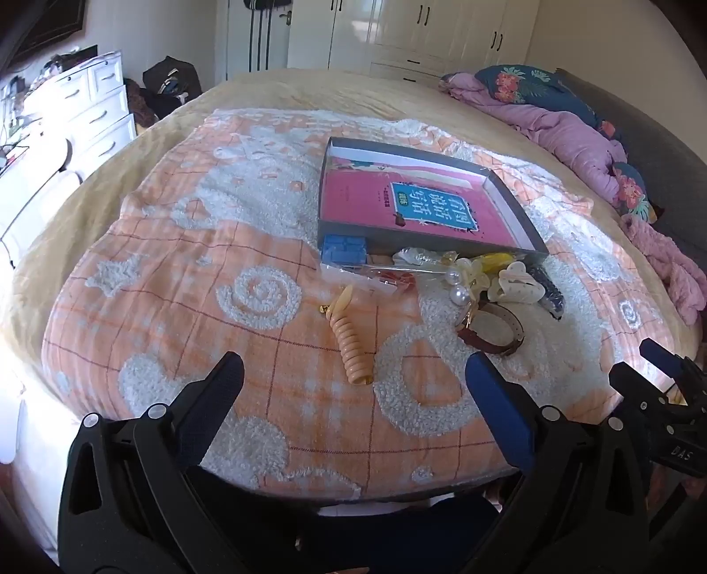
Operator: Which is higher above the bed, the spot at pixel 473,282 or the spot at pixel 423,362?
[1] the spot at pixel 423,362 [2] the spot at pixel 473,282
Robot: 2
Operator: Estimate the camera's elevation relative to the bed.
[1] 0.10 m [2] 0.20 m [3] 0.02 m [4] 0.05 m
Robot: 2
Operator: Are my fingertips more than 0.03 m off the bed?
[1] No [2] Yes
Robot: 2
